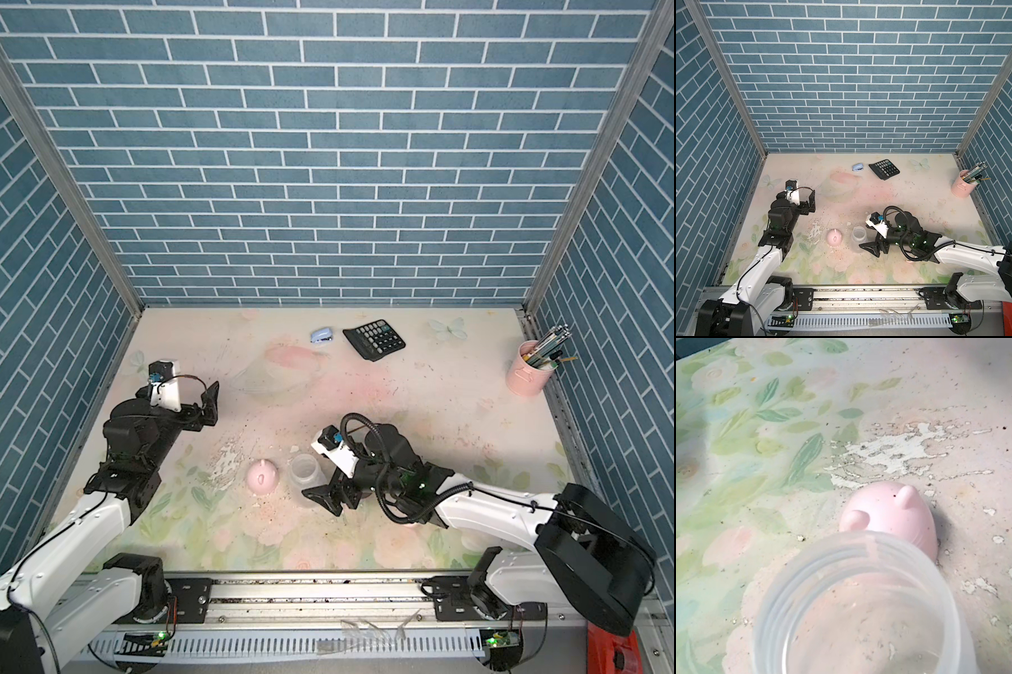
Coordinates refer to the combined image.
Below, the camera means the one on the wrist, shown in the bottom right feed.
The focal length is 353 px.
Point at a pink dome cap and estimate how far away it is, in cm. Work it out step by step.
Pixel: (886, 512)
Edges: (849, 500), (936, 528)
Span in the image = √((936 - 849)² + (528 - 500)²) = 91 px
Actual span ≈ 5.9 cm
Depth = focal length · actual span / span in the image = 353 · 5.9 / 91 = 22.9 cm
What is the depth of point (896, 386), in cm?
36.6
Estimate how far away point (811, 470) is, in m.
0.32
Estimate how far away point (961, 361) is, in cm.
37.1
